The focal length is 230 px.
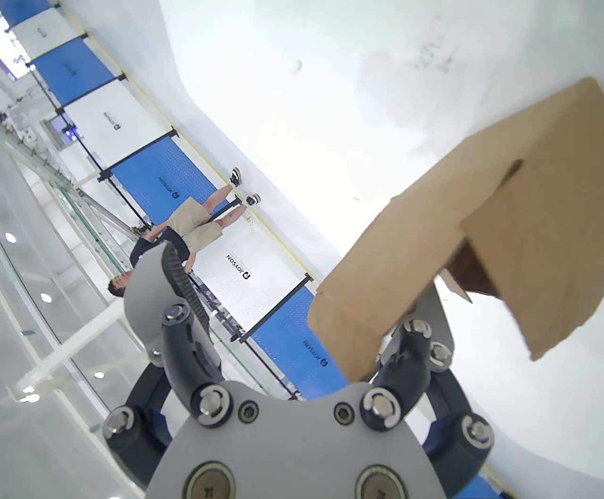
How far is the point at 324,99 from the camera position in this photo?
0.231 m

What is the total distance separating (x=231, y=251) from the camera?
9.295ft

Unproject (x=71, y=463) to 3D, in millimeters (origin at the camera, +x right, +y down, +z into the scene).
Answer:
(-3104, 2916, 2707)

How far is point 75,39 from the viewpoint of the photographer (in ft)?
10.279

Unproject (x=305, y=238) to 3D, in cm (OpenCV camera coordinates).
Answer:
(11.7, -16.2, 226.3)

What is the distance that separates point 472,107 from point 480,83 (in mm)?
15

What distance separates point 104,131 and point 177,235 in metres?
2.280

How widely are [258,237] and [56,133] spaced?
4626 mm

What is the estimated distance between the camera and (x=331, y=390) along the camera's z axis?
2628 millimetres

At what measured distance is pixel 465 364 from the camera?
13.68 inches

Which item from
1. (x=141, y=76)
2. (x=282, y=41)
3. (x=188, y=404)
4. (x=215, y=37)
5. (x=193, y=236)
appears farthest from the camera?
(x=141, y=76)

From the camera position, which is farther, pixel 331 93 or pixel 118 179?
pixel 118 179

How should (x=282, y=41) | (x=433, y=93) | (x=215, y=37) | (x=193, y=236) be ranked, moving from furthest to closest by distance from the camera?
(x=193, y=236)
(x=215, y=37)
(x=282, y=41)
(x=433, y=93)

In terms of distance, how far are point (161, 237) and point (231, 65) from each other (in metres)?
2.169

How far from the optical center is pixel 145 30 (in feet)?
6.114

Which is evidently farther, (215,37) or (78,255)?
(78,255)

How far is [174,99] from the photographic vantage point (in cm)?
243.3

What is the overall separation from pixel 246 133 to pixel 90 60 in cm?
495.8

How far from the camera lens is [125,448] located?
0.059 metres

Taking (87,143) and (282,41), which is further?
(87,143)

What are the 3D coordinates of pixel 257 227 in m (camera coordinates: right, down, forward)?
(-0.473, -0.363, 2.982)

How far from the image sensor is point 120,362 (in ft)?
11.946

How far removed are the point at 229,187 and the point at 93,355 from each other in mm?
3771
